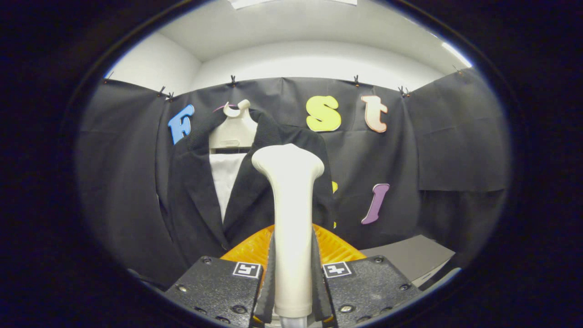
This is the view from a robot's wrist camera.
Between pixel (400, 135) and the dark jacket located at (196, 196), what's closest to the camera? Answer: The dark jacket located at (196, 196), I think.
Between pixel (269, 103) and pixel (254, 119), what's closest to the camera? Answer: Pixel (254, 119), I think.
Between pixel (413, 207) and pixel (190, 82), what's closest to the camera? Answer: Pixel (413, 207), I think.
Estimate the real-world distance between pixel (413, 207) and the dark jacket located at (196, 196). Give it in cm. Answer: About 110.2 centimetres.
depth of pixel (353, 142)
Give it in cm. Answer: I'd say 73.4 centimetres.
